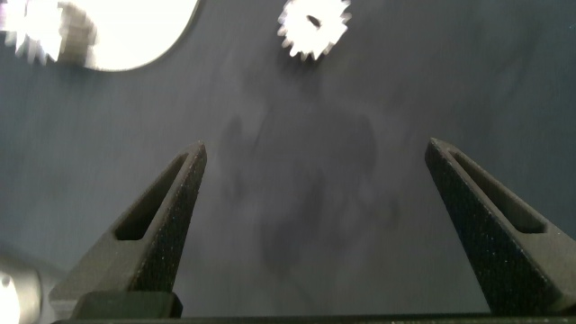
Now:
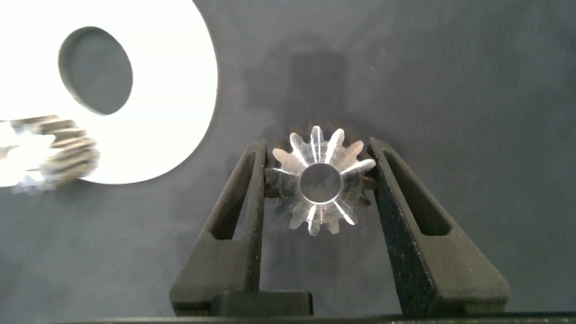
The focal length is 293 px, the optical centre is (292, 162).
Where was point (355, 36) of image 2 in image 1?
out of view
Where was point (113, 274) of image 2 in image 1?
[109, 159]
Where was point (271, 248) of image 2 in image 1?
[249, 132]
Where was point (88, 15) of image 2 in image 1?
out of view
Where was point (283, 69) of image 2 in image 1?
out of view
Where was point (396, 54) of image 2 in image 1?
out of view
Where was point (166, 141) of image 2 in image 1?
[159, 27]
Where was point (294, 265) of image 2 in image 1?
[269, 148]
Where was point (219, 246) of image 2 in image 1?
on the gripper
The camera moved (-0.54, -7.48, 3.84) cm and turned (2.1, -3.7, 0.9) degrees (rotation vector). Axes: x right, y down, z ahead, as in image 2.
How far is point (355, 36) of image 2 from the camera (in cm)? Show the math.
In image 1: out of view, so can't triangulate
Estimated depth ≈ 16.2 cm
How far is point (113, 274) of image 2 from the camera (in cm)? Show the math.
In image 1: (109, 159)
Lens distortion: small
With the camera's turn undone = (109, 159) rotated by (-2.1, 3.7, -0.9) degrees = (134, 172)
Disparity in y = 172 − 274 = -102 px
Pixels from centre = 172 − 162 = 10 px
Depth = (focal length × move down − pixels from centre × move ahead) ÷ disparity = (293 × (-7.48) − 10 × 3.84) ÷ (-102) = (-2191.64 − 38.4) ÷ (-102) = -2230.04 ÷ (-102) = 21.9 cm
